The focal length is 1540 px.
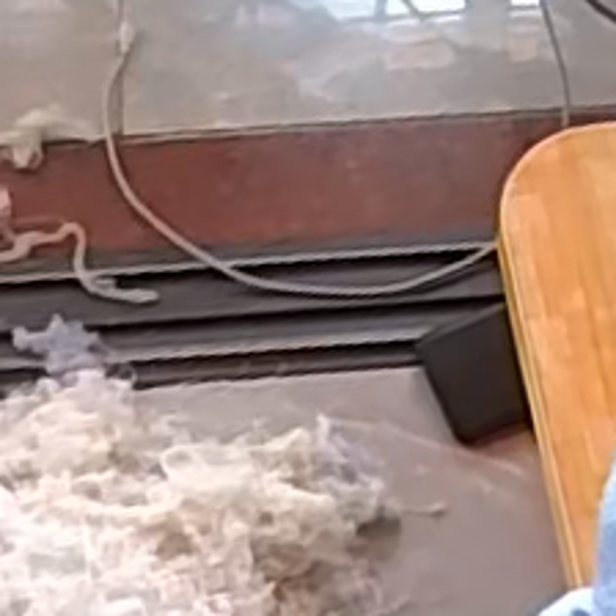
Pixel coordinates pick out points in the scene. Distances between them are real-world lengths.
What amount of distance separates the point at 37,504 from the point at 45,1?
615 mm

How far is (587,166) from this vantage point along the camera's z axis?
16.59 inches

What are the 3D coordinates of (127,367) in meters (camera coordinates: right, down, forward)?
(-0.111, 0.036, 0.959)

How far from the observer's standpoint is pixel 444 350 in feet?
3.13

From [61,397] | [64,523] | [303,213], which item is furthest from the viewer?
[303,213]

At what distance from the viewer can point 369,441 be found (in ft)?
3.05

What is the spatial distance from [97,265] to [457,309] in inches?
9.19

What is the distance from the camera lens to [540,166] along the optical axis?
422mm

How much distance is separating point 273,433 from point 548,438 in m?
0.56

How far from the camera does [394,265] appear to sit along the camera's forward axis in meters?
1.00

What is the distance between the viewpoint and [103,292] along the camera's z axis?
38.87 inches

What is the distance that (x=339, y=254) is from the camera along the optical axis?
100.4 centimetres

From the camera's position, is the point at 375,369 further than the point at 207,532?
Yes

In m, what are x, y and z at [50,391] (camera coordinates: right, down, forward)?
(-0.153, 0.049, 0.933)

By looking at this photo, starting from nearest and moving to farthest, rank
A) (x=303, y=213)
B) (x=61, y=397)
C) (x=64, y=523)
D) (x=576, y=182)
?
(x=576, y=182) → (x=64, y=523) → (x=61, y=397) → (x=303, y=213)

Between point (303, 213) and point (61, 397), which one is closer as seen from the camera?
point (61, 397)

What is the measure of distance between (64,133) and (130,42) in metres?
0.11

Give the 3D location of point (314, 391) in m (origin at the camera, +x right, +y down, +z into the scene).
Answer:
(0.004, 0.051, 0.953)

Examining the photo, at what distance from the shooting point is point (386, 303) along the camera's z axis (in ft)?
3.22

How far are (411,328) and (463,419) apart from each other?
7.3cm

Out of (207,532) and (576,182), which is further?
(207,532)

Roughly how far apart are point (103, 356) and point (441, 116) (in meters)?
0.29

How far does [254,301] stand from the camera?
0.99 meters
